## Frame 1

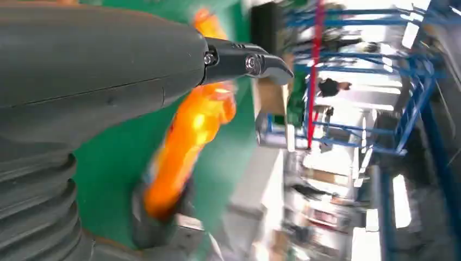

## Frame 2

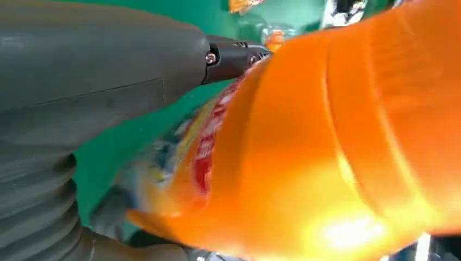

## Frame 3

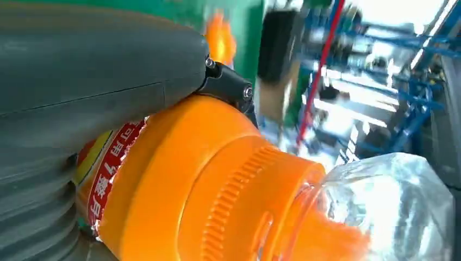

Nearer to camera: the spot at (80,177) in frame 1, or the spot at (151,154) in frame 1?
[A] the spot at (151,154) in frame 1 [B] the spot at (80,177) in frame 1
B
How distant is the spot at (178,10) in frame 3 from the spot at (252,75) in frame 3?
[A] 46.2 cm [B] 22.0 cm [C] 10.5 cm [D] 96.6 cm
A
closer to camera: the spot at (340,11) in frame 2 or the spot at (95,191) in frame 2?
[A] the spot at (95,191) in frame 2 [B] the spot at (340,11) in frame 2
A
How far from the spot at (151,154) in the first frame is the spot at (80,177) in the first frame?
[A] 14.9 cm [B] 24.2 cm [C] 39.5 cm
A
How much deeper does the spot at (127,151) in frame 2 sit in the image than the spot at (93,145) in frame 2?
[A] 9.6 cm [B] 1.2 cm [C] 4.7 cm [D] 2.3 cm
C
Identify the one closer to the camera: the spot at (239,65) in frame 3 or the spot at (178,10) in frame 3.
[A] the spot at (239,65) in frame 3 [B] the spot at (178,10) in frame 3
B
